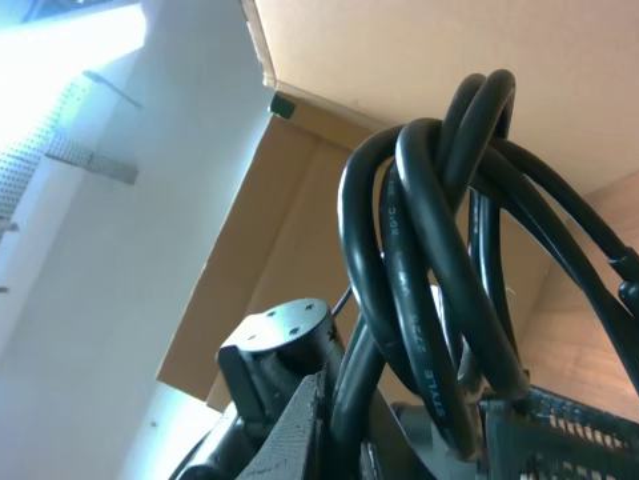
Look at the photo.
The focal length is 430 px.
(1) In the actual world, the spot at pixel (15,135) is how far from the spot at pixel (571,388)?
Solution: around 2.17 meters
(2) What depth does the camera see the spot at pixel (20,255) at?
Solution: around 2.41 meters
(3) Of the spot at pixel (15,135) and the spot at pixel (105,252), which is a longer way from the camera?
Solution: the spot at pixel (105,252)
(4) Depth reading at the spot at pixel (213,298)?
Solution: around 1.06 meters
(5) Please tell me the depth of the spot at pixel (266,95) as seen from the camera.
Solution: around 2.50 meters
(6) Could you tell me how far apart the spot at pixel (214,371) and the spot at pixel (213,298) really are?
Solution: around 0.17 meters
(7) Would you say the spot at pixel (214,371) is behind the spot at pixel (571,388), depth-wise, from the camera's view?
Solution: yes
